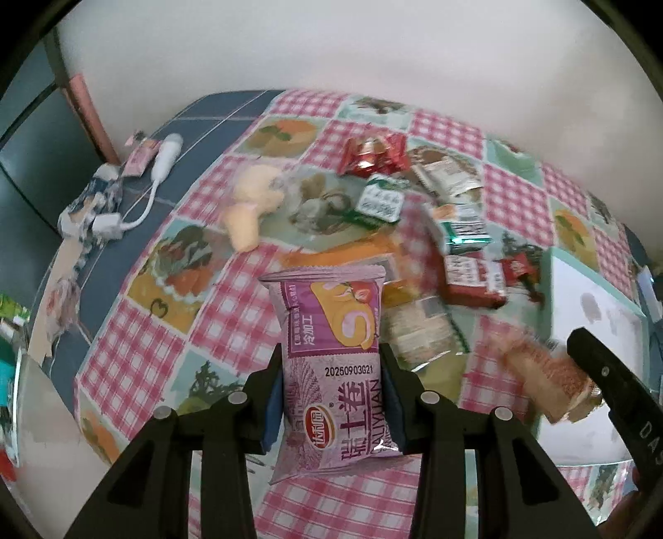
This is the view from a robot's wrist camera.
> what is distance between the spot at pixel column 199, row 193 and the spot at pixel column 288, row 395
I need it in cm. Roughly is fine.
30 centimetres
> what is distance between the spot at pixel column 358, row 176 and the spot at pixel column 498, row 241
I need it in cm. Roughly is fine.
18 centimetres
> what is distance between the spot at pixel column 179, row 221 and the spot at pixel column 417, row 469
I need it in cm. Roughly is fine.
36 centimetres
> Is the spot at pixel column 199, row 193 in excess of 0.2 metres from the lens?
yes
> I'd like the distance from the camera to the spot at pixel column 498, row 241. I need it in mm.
244 millimetres
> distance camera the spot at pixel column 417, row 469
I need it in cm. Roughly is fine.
15 centimetres
